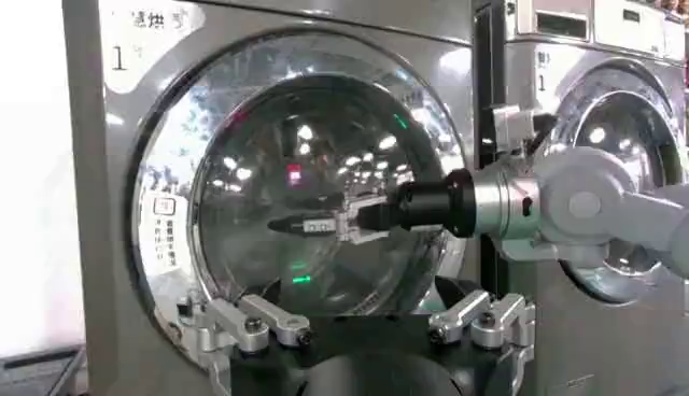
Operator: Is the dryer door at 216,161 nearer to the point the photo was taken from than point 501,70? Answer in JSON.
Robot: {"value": true}
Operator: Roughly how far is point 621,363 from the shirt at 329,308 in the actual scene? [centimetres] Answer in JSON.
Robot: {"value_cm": null}
